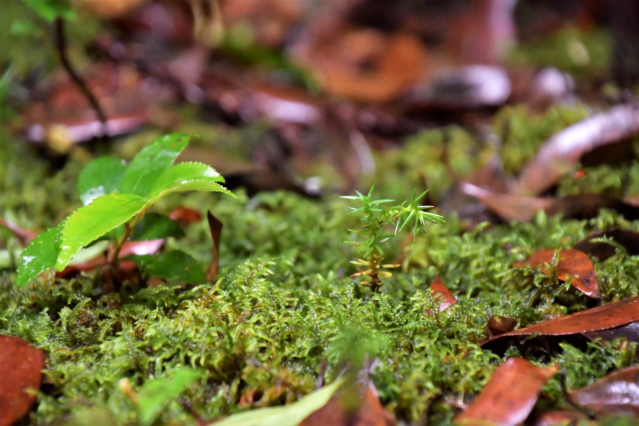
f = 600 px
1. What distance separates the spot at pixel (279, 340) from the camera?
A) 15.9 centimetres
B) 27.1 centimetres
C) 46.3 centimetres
A
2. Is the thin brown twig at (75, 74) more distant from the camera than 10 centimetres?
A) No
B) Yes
B
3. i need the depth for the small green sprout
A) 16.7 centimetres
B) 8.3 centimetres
A
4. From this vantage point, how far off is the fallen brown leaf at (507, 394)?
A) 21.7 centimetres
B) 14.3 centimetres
B
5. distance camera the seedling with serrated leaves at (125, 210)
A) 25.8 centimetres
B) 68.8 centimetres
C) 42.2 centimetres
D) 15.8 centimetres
D
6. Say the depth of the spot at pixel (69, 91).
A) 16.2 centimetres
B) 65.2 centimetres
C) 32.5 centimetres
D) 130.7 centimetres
C
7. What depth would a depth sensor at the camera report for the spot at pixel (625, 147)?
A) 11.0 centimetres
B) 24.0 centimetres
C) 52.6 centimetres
B
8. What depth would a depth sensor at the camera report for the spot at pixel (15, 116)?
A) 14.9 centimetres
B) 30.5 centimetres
B
